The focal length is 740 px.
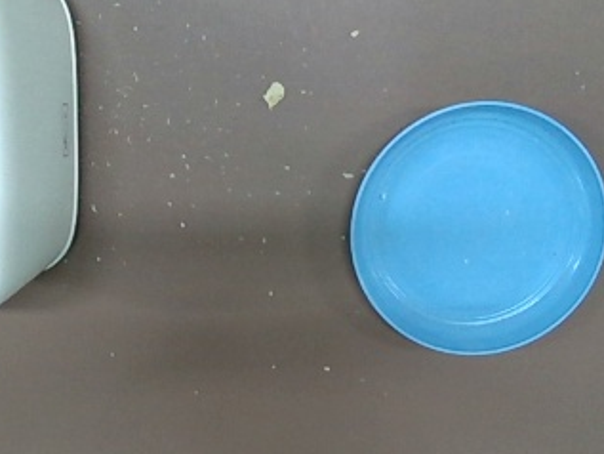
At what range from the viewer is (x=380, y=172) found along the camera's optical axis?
22.09 inches

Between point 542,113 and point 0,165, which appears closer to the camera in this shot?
point 0,165

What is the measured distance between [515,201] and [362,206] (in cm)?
12.0

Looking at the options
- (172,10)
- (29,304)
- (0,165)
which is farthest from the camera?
(29,304)

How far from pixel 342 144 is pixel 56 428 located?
0.334 meters

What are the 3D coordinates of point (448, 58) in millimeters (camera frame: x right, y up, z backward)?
(110, 127, -555)

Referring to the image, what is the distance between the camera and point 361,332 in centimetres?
60.2

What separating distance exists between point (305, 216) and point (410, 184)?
85mm

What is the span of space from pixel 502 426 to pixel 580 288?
0.450 feet

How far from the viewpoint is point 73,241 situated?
1.895ft

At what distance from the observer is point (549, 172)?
569 millimetres

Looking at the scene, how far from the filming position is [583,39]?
0.555 meters

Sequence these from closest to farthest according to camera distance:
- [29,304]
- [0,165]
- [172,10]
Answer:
[0,165] → [172,10] → [29,304]

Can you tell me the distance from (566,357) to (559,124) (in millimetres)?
197

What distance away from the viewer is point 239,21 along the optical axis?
0.544 metres

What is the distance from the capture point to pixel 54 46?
0.492m

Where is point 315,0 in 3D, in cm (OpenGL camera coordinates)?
(1.0, 16.7, -54.3)

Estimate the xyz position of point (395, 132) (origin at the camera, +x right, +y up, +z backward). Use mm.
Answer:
(71, 72, -566)

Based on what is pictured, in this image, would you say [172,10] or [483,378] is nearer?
[172,10]

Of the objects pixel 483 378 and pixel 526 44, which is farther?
pixel 483 378

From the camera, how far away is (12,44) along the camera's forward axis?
1.377 feet

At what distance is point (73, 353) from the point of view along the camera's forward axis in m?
0.599

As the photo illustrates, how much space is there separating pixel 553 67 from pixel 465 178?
0.106m
